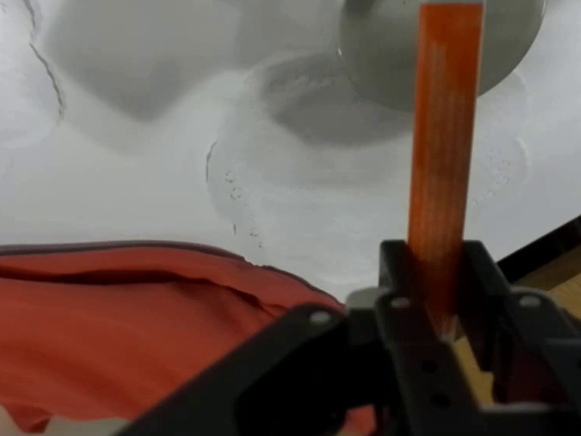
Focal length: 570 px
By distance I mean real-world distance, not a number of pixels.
Query: How distant is point 342,76 from point 547,59?
Result: Somewhere around 14 cm.
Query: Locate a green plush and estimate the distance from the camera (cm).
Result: I'd need a view that shows the green plush, and this one doesn't.
Query: depth from camera for point 172,275
Result: That's 49 cm.
